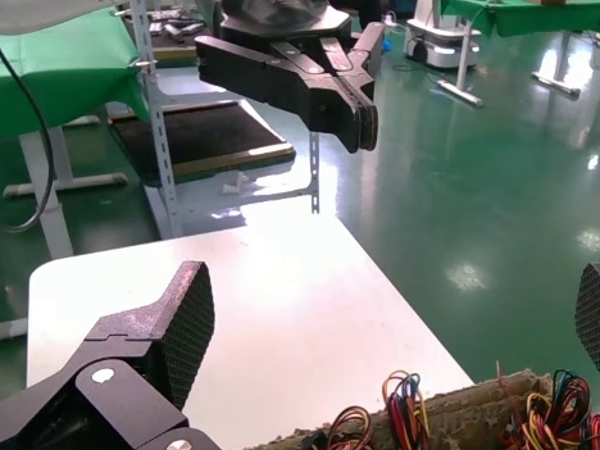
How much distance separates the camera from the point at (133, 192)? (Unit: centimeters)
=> 256.1 centimeters
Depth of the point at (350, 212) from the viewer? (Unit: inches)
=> 100.2 inches
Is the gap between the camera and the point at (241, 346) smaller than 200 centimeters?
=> Yes
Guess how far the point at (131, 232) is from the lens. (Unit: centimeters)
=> 229.4 centimeters
